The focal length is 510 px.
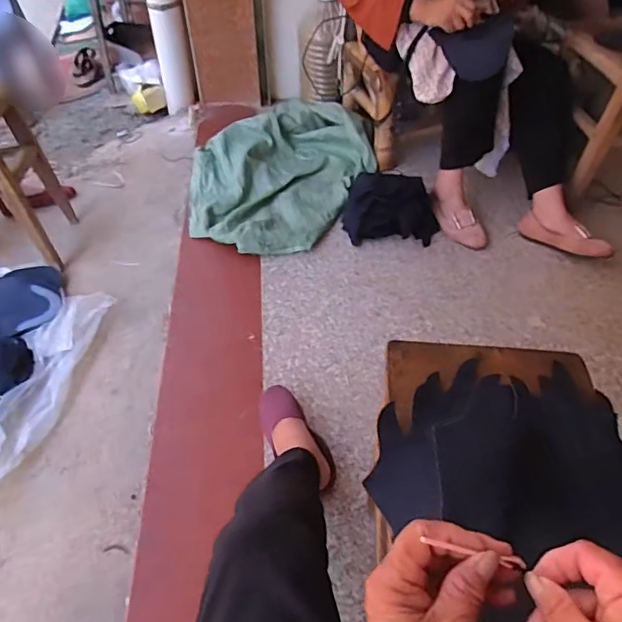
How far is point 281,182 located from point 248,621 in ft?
4.083

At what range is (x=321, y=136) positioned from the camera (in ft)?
5.183

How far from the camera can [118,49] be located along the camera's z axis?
1.970 m

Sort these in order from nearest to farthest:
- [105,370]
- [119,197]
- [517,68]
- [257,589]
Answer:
[257,589] < [105,370] < [517,68] < [119,197]

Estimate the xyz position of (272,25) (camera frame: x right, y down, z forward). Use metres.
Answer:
(-0.128, -0.945, 1.690)

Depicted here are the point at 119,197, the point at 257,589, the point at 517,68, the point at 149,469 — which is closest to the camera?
the point at 257,589

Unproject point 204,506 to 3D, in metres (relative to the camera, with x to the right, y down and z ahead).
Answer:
(-0.186, 0.340, 0.890)

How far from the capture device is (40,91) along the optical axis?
6.556ft

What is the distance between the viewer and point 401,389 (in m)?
0.563

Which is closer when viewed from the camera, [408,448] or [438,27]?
[408,448]

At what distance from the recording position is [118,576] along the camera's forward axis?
835mm

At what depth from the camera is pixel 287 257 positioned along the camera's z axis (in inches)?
51.60

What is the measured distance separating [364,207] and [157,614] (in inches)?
37.46

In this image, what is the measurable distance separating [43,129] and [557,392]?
208.4cm

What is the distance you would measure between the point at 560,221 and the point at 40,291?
1.303 metres

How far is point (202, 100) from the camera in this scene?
1.849 meters

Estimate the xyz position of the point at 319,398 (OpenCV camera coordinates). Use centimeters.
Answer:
(1.7, 17.8, 103.8)

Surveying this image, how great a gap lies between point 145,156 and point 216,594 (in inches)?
59.77

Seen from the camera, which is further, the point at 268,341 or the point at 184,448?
the point at 268,341

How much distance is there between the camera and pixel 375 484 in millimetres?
487

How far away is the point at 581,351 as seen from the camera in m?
1.136

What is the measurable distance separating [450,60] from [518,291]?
0.562 metres
